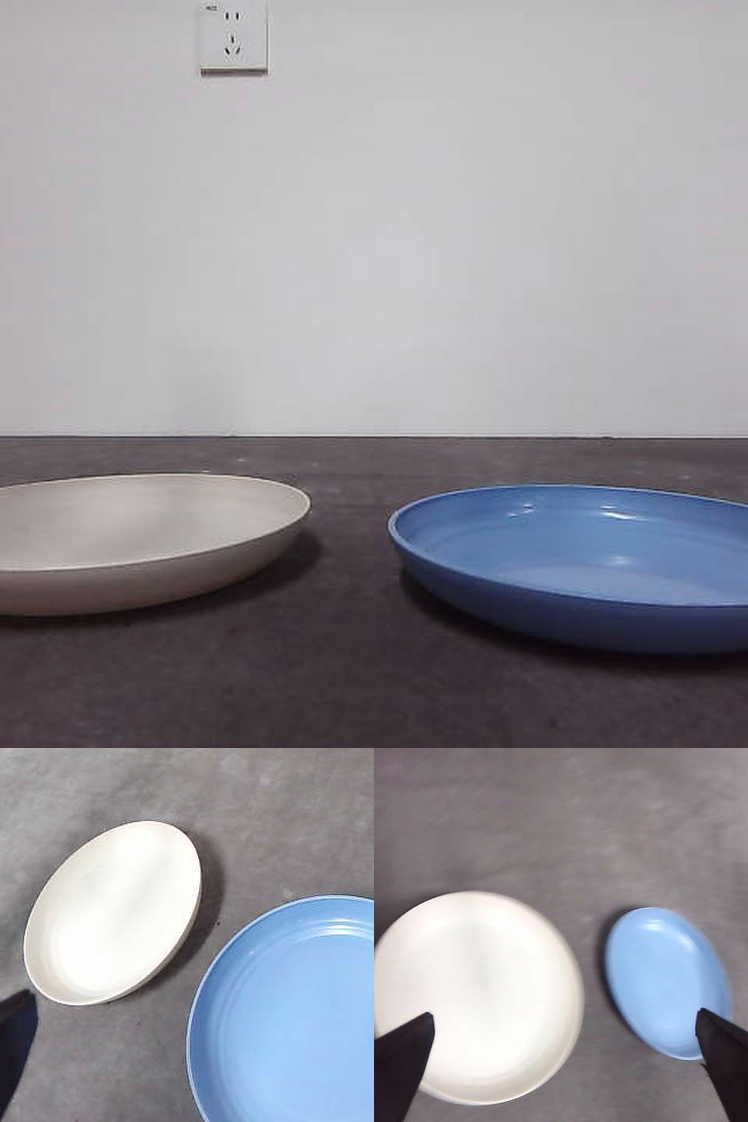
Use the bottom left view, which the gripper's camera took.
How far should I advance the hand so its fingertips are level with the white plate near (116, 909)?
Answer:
About 37.7 cm
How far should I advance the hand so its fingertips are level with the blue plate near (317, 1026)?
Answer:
About 20.7 cm
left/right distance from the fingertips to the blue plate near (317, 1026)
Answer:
6.4 cm right
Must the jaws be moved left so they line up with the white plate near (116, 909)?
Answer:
Yes
